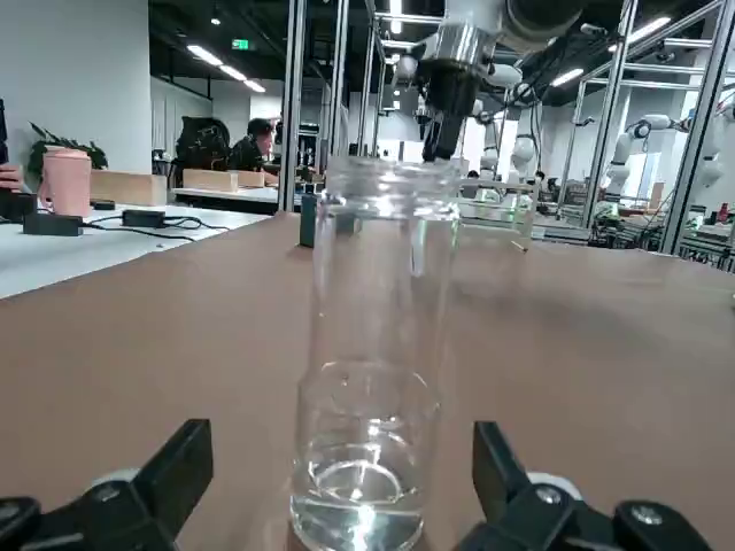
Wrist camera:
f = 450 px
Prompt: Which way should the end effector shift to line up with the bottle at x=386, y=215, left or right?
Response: Right

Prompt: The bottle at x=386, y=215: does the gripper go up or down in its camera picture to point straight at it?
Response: Up

